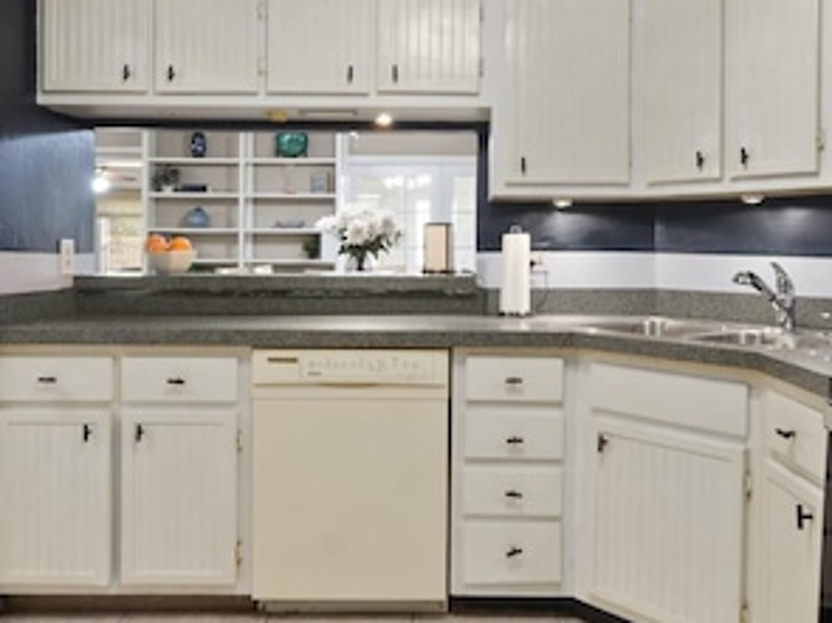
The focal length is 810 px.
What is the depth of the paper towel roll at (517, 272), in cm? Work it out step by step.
Edge pixels: (517, 228), (514, 316)
Physical size ≈ 32.7 cm
Apparent size = √((517 − 514)² + (316 − 228)²) = 88 px
Distance = focal length × physical size / apparent size = 810 × 32.7 / 88 = 301.0 cm
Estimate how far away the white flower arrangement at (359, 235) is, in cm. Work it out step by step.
Edge pixels: (318, 233), (403, 233)
Physical size ≈ 33.4 cm
Apparent size = 403 − 318 = 85 px
Distance = focal length × physical size / apparent size = 810 × 33.4 / 85 = 318.3 cm
